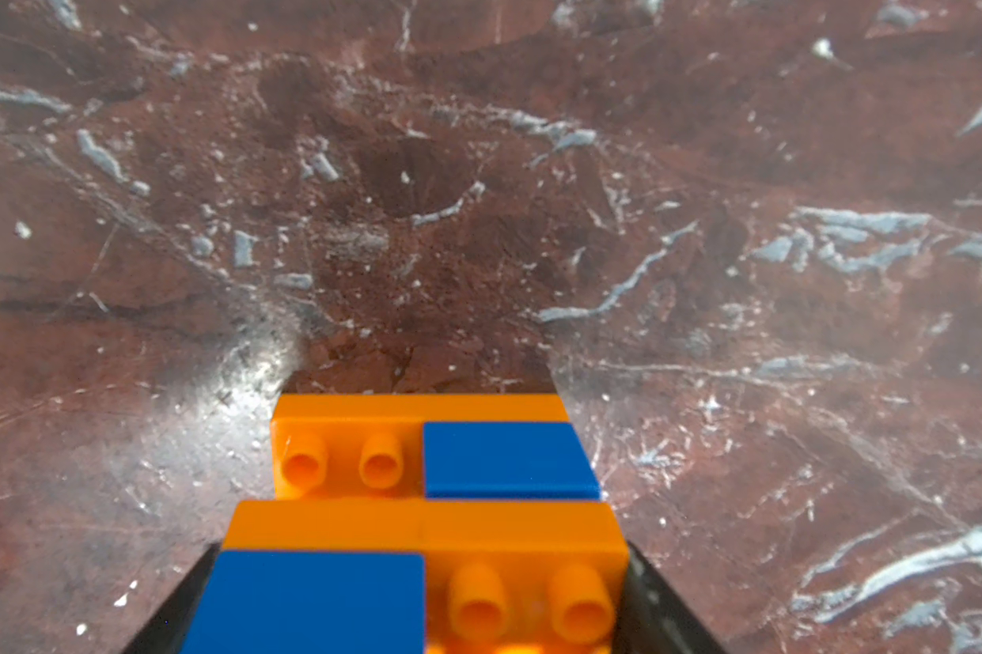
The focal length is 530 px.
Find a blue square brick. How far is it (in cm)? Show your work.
Location: (306, 622)
Opposite edges: (192, 621), (425, 624)
Apparent span = sqrt((425 - 192)**2 + (624 - 621)**2) = 233 px
True span ~ 3.2 cm
Depth = focal length * true span / apparent span = 530 * 3.2 / 233 = 7.3 cm
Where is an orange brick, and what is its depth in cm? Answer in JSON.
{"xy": [348, 447], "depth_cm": 11.3}
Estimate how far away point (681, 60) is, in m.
0.10
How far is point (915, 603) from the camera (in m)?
0.14
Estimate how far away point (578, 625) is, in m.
0.08
